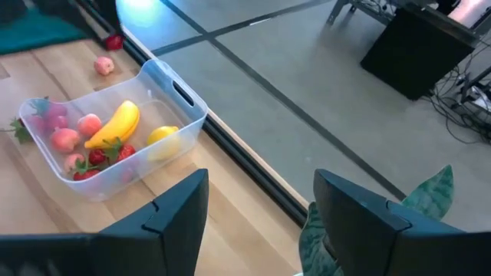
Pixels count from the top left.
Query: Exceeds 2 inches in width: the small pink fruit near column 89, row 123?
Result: No.
